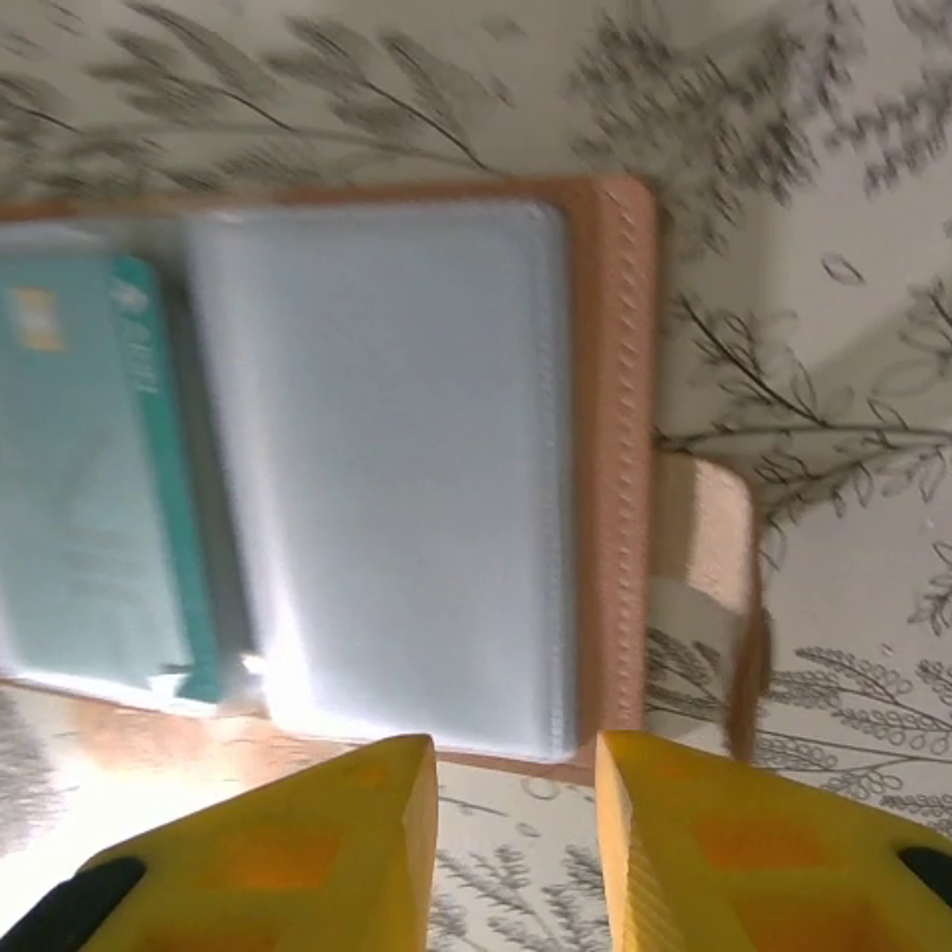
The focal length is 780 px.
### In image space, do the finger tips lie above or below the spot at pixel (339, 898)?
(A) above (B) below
A

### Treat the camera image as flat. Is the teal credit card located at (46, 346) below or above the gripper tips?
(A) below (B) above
B

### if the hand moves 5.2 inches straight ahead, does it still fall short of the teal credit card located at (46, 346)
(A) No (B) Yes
A

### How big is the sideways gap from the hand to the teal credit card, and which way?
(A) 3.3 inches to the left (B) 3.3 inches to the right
A

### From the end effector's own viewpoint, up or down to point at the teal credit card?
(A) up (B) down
A

